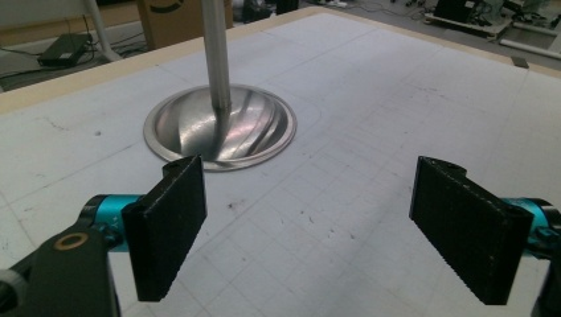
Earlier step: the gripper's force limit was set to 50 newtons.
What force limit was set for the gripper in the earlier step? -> 50 newtons
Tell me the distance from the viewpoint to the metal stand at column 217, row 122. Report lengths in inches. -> About 11.1 in.
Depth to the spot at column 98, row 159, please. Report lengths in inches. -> About 9.5 in.
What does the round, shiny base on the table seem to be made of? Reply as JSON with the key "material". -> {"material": "metal"}
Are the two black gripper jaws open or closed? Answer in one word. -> open
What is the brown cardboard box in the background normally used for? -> storing or shipping items
